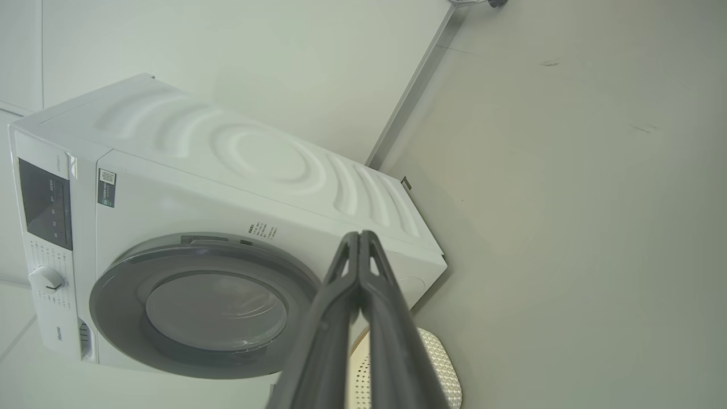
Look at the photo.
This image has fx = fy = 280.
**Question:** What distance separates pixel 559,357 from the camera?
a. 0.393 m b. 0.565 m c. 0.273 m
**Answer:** a. 0.393 m

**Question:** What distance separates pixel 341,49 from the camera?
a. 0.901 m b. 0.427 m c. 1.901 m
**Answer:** a. 0.901 m

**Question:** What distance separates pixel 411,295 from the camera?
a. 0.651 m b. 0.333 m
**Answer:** a. 0.651 m

